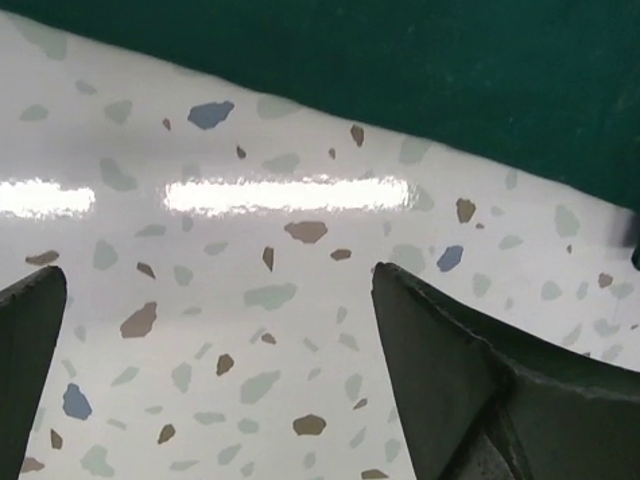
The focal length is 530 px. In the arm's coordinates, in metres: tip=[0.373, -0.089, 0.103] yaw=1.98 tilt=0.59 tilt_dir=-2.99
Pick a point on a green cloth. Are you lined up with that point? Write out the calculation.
Green cloth: pixel (472, 3)
Spot straight below the gripper: (193, 183)
Gap right in the picture ~ 0.123 m
Gap up in the picture ~ 0.077 m
Picture right, in the arm's axes = (cos(yaw), sin(yaw)) = (cos(1.98), sin(1.98)) = (-0.398, 0.917)
Picture up, in the arm's axes = (-sin(yaw), cos(yaw)) = (-0.917, -0.398)
Move = gap right * picture right + gap up * picture up = 0.123 * (-0.398, 0.917) + 0.077 * (-0.917, -0.398) = (-0.120, 0.082) m
Target = tip + move = (0.373, -0.089) + (-0.120, 0.082) = (0.253, -0.007) m
Distance to move = sqrt((-0.120)**2 + 0.082**2) = 0.145 m
Lined up (within 0.02 m)? 0.145 >= 0.02, so no
